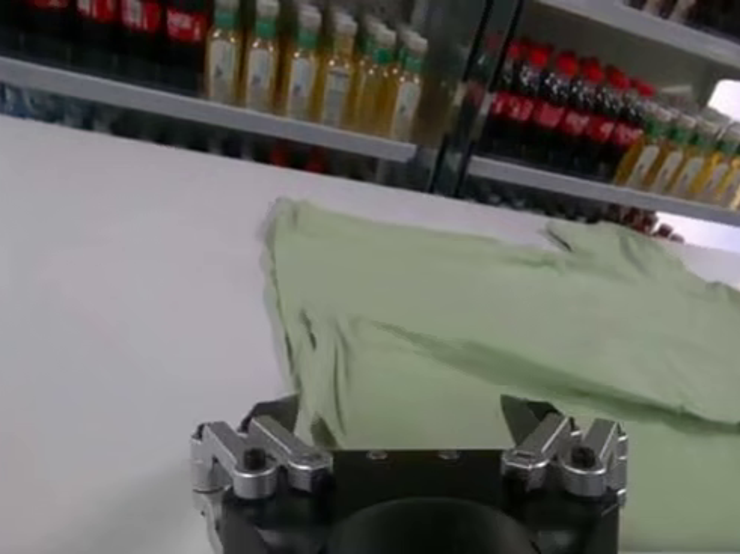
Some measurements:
shirt pixel - (568, 347)
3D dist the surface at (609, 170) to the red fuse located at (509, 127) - Not in this picture
depth of the surface at (547, 131) - 44 in
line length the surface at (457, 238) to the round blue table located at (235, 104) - Round blue table not found
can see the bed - False
the surface at (550, 63) z-depth - 43 in
